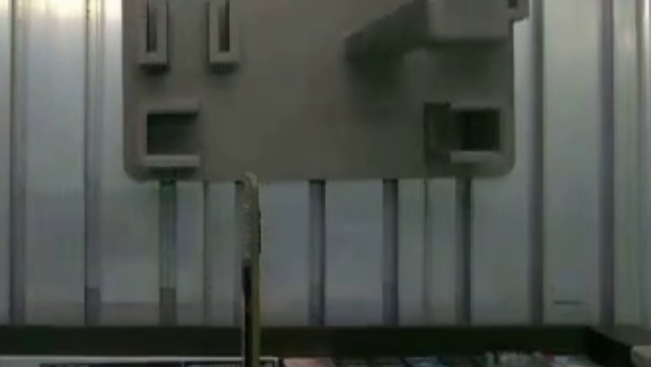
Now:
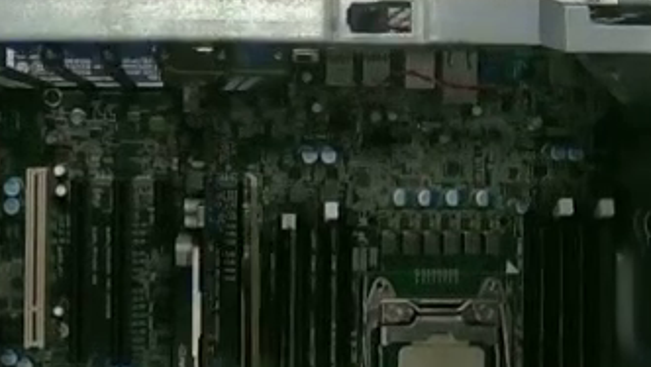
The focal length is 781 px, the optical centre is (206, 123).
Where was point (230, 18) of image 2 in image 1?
out of view
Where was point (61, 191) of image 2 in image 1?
out of view
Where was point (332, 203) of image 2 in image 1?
out of view
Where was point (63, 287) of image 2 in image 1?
out of view
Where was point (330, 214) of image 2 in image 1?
out of view
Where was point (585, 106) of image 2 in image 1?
out of view
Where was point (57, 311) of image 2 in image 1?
out of view
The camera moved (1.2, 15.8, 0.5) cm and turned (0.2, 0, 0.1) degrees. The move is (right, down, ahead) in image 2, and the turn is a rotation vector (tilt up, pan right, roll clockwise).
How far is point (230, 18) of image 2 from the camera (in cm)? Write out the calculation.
In image 1: out of view, so can't triangulate
Estimated depth ≈ 23.6 cm
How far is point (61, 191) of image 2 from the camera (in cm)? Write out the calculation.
In image 1: out of view, so can't triangulate
Estimated depth ≈ 37.2 cm
